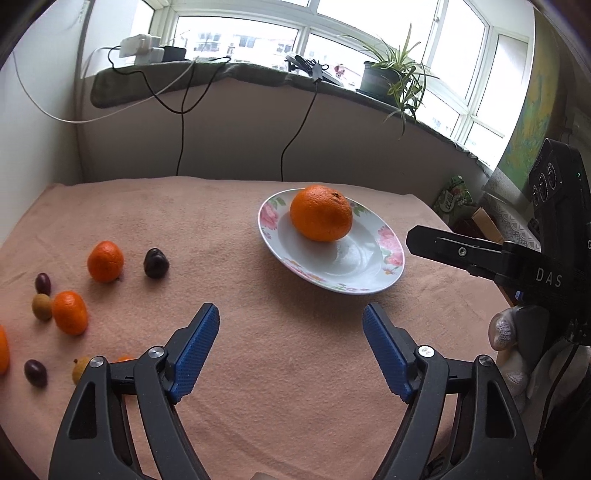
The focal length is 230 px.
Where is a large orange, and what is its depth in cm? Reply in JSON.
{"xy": [321, 214], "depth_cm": 23.6}
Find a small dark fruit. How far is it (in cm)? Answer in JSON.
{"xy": [157, 264], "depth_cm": 17.8}
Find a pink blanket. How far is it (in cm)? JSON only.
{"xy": [290, 397], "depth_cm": 13.7}
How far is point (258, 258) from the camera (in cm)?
23.6
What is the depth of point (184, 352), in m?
0.072
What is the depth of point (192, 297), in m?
0.182
